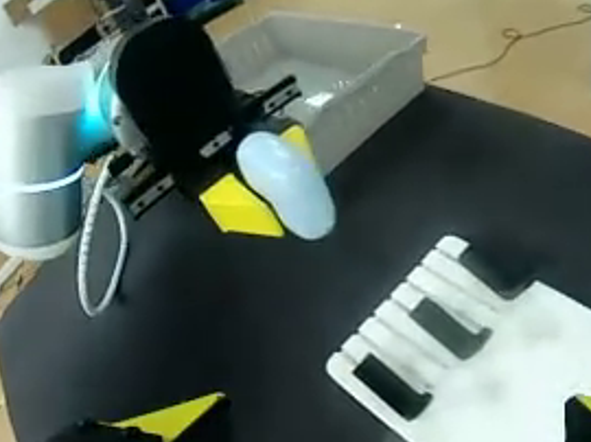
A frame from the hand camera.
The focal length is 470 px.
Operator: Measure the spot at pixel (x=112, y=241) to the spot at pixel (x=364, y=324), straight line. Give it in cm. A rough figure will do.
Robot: approximately 38 centimeters
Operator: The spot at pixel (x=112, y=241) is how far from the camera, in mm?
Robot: approximately 584 millimeters
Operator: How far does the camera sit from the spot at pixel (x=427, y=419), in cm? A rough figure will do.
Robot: approximately 29 centimeters
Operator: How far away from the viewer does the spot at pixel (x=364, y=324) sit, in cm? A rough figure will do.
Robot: approximately 36 centimeters
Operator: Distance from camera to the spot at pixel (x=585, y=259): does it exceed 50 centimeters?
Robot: no
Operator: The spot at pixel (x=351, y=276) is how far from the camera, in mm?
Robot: approximately 405 millimeters
